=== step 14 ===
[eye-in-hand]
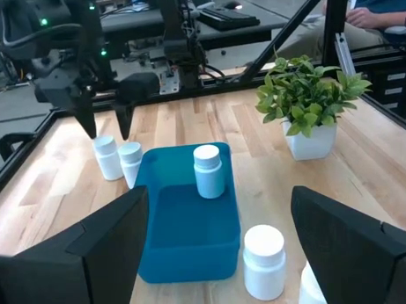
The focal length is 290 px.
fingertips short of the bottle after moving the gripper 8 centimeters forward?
yes
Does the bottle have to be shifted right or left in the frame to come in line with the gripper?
left
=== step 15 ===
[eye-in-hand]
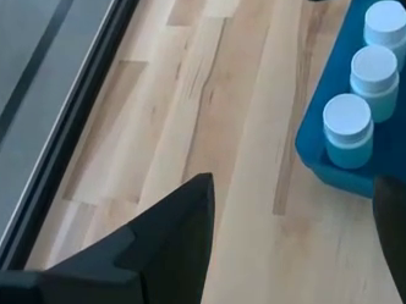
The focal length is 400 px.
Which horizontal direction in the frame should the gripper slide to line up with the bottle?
right
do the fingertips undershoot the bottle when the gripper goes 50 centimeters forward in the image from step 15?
no
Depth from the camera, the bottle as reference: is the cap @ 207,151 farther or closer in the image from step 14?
farther
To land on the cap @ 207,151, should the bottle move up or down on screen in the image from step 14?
up
